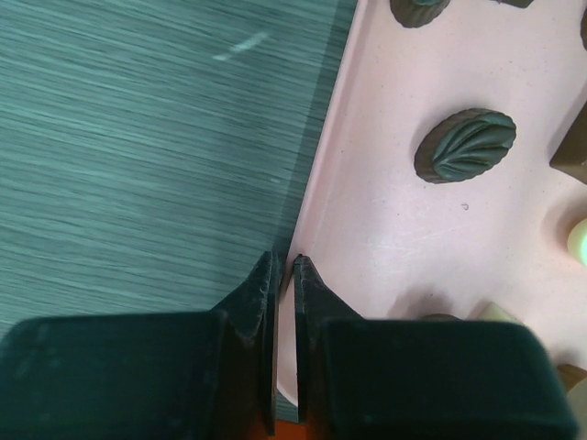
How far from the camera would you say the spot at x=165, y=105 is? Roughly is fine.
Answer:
5 inches
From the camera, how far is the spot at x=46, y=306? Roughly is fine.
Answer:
6 inches
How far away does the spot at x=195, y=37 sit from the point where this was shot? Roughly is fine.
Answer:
5 inches
